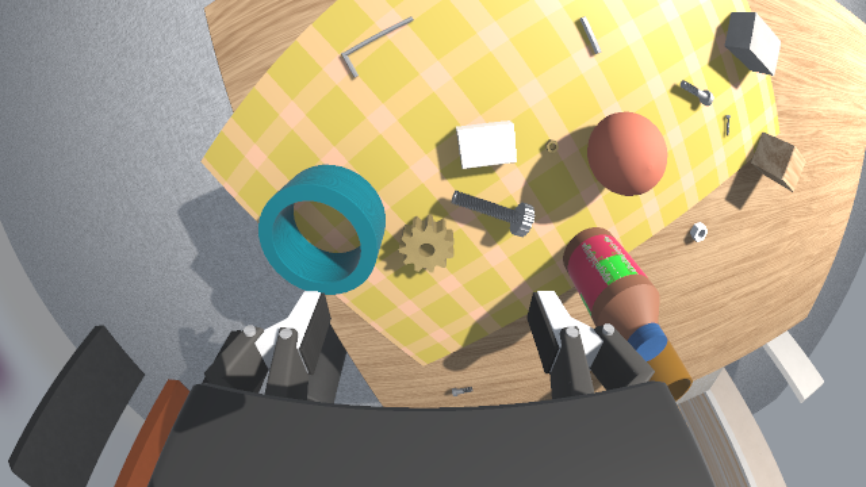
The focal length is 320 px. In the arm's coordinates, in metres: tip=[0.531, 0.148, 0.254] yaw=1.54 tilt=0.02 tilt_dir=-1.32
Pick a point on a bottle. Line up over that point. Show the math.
Bottle: pixel (616, 290)
Going straight down, the gripper lands at: (432, 177)
Offset right in the picture ≈ 0.140 m
Offset up in the picture ≈ -0.052 m
Picture right, in the arm's axes = (cos(yaw), sin(yaw)) = (cos(1.54), sin(1.54)) = (0.031, 1.000)
Picture up, in the arm's axes = (-sin(yaw), cos(yaw)) = (-1.000, 0.031)
Move = offset right × picture right + offset up × picture up = 0.140 × (0.031, 1.000) + (-0.052) × (-1.000, 0.031) = (0.056, 0.138) m
Goal = tip + move = (0.531, 0.148) + (0.056, 0.138) = (0.587, 0.286) m
Distance to move = √(0.056² + 0.138²) = 0.149 m
Lined up to begin with (within 0.02 m)? 0.149 ≥ 0.02, so no
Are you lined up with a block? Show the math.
Block: pixel (486, 144)
Going straight down, the gripper lands at: (432, 177)
Offset right in the picture ≈ 0.041 m
Offset up in the picture ≈ 0.033 m
Picture right, in the arm's axes = (cos(yaw), sin(yaw)) = (cos(1.54), sin(1.54)) = (0.031, 1.000)
Picture up, in the arm's axes = (-sin(yaw), cos(yaw)) = (-1.000, 0.031)
Move = offset right × picture right + offset up × picture up = 0.041 × (0.031, 1.000) + 0.033 × (-1.000, 0.031) = (-0.032, 0.042) m
Goal = tip + move = (0.531, 0.148) + (-0.032, 0.042) = (0.499, 0.190) m
Distance to move = √((-0.032)² + 0.042²) = 0.053 m
Lined up (within 0.02 m)? 0.053 ≥ 0.02, so no
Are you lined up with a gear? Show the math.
Gear: pixel (426, 250)
Going straight down, the gripper lands at: (432, 177)
Offset right in the picture ≈ -0.004 m
Offset up in the picture ≈ -0.065 m
Picture right, in the arm's axes = (cos(yaw), sin(yaw)) = (cos(1.54), sin(1.54)) = (0.031, 1.000)
Picture up, in the arm's axes = (-sin(yaw), cos(yaw)) = (-1.000, 0.031)
Move = offset right × picture right + offset up × picture up = -0.004 × (0.031, 1.000) + (-0.065) × (-1.000, 0.031) = (0.065, -0.006) m
Goal = tip + move = (0.531, 0.148) + (0.065, -0.006) = (0.596, 0.142) m
Distance to move = √(0.065² + (-0.006)²) = 0.065 m
Lined up (within 0.02 m)? 0.065 ≥ 0.02, so no
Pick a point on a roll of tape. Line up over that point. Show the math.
Roll of tape: pixel (314, 260)
Going straight down, the gripper lands at: (432, 177)
Offset right in the picture ≈ -0.109 m
Offset up in the picture ≈ -0.071 m
Picture right, in the arm's axes = (cos(yaw), sin(yaw)) = (cos(1.54), sin(1.54)) = (0.031, 1.000)
Picture up, in the arm's axes = (-sin(yaw), cos(yaw)) = (-1.000, 0.031)
Move = offset right × picture right + offset up × picture up = -0.109 × (0.031, 1.000) + (-0.071) × (-1.000, 0.031) = (0.068, -0.111) m
Goal = tip + move = (0.531, 0.148) + (0.068, -0.111) = (0.599, 0.037) m
Distance to move = √(0.068² + (-0.111)²) = 0.130 m
Lined up to begin with (within 0.02 m)? 0.130 ≥ 0.02, so no
